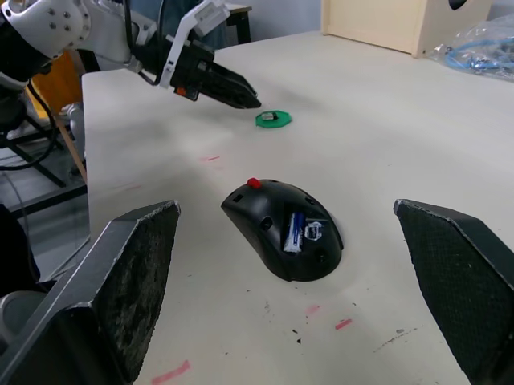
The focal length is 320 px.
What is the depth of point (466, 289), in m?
0.069
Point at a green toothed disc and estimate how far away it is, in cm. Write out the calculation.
Position in the image: (270, 119)
Endpoints: (255, 119), (291, 119)
Apparent size = 291 - 255 = 36 px
True size ≈ 4.7 cm
Depth = focal length * true size / apparent size = 320 * 4.7 / 36 = 41.8 cm
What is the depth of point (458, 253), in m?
0.071
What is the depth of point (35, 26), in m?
0.284
